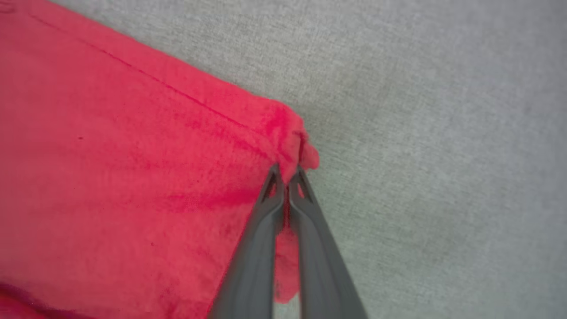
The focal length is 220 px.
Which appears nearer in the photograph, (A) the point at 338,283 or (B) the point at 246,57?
(A) the point at 338,283

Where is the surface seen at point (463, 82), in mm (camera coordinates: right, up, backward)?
(107, 44, -123)

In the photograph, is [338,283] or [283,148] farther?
[283,148]

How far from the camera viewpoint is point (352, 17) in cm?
11.9

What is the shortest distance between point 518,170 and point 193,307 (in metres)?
0.215

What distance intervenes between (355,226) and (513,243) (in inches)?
4.33

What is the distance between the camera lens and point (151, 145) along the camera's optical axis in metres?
0.115

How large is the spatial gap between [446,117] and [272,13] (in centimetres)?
11.5

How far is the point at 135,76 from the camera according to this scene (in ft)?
0.371

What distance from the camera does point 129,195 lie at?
11.7cm

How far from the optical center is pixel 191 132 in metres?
0.115

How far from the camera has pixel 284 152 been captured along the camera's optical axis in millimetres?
103

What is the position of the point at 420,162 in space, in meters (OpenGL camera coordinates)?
(0.081, -0.003, -0.124)

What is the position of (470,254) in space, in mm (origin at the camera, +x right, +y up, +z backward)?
(119, -62, -130)

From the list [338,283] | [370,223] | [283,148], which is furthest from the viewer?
[370,223]

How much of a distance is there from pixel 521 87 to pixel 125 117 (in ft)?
0.770

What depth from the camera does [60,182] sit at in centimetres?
11.5

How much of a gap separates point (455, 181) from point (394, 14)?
0.104 metres

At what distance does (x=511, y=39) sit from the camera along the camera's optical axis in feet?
0.411

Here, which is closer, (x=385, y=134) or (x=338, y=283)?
(x=338, y=283)

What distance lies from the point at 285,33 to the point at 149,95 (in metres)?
0.080

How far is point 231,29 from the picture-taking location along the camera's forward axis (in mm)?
116

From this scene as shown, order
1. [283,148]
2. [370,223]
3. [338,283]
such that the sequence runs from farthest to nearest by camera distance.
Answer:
[370,223] → [283,148] → [338,283]
